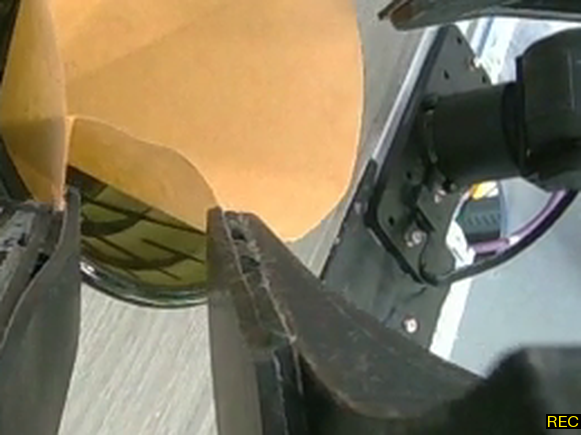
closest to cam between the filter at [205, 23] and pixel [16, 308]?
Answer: pixel [16, 308]
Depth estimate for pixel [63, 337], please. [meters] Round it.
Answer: 0.13
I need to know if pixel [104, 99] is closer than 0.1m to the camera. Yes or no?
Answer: no
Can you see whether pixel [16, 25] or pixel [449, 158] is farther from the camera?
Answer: pixel [449, 158]
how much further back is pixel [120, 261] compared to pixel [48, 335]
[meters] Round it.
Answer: 0.07
